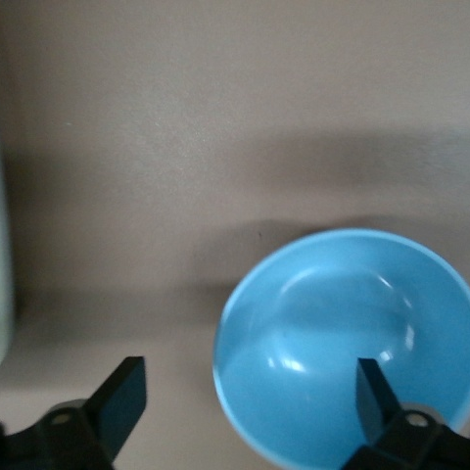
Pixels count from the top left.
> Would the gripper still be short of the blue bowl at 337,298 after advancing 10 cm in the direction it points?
nope
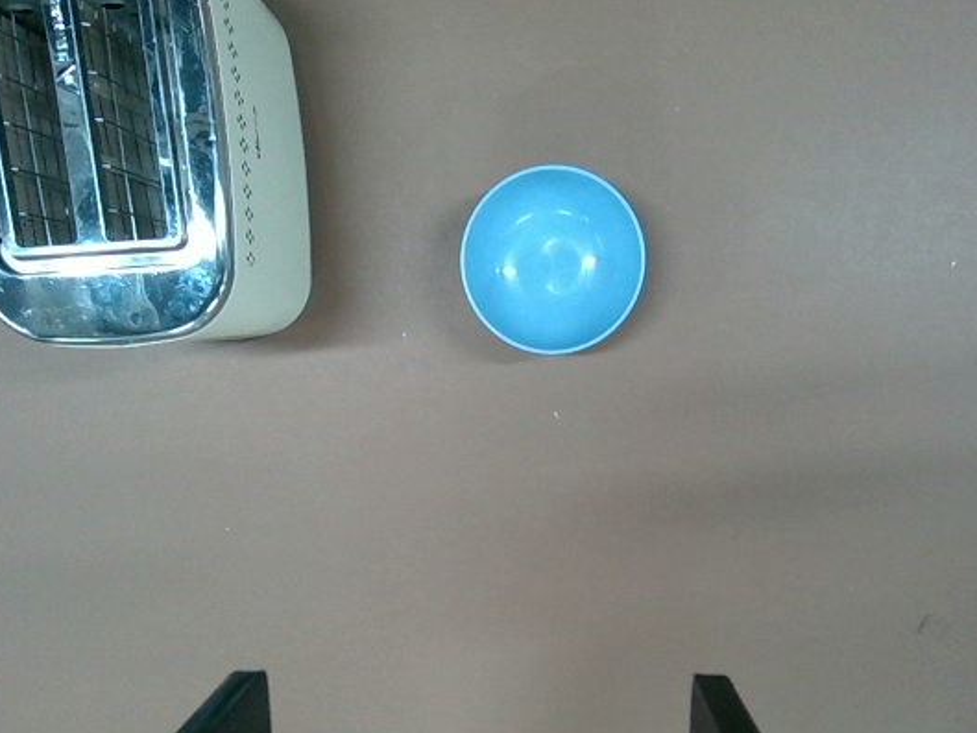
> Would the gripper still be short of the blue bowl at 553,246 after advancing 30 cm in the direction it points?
yep
